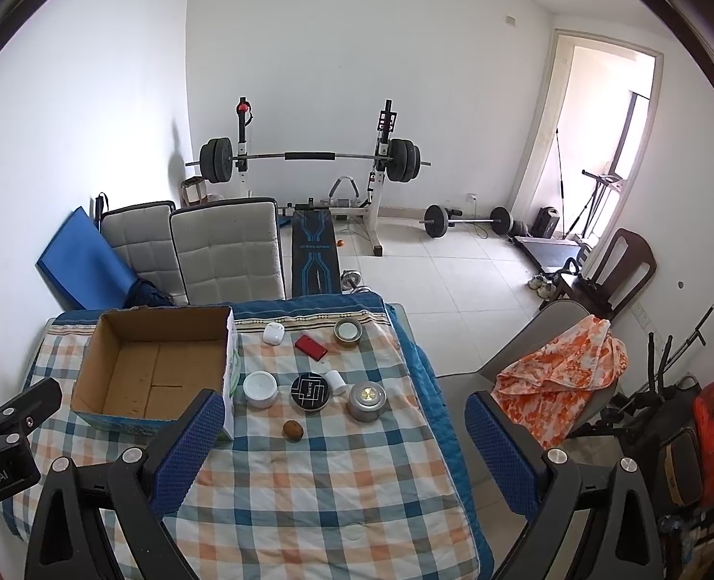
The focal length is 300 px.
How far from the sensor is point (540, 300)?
2081 mm

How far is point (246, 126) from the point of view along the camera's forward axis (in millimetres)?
1705

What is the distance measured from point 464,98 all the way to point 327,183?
4.463 feet

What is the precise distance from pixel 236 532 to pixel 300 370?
0.36 metres

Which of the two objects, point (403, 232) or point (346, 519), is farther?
point (403, 232)

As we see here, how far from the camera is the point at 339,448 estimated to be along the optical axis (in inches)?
18.97

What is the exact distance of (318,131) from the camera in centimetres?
199.5

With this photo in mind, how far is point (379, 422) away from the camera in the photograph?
52.8 cm

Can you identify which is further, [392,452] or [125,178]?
[125,178]

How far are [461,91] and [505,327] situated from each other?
184.0 centimetres

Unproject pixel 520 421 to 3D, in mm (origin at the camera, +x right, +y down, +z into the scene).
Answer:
(558, 429, 816)

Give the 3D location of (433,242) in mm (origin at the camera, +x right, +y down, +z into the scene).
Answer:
(645, -406, 2438)

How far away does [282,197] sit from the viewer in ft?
7.41

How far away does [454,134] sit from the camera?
215.2 cm

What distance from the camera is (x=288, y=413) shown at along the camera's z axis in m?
0.52

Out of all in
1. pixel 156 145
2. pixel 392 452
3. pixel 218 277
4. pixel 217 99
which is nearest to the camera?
pixel 392 452

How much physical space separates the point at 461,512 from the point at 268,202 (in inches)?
39.23

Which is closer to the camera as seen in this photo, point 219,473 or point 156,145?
point 219,473

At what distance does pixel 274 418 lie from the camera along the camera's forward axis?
0.51 metres

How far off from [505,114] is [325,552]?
2.95 m

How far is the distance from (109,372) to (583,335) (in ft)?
3.99

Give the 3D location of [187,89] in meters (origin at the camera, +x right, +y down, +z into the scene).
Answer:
(-1.211, -1.508, 1.541)

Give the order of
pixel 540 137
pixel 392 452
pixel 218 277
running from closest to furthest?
pixel 392 452, pixel 218 277, pixel 540 137
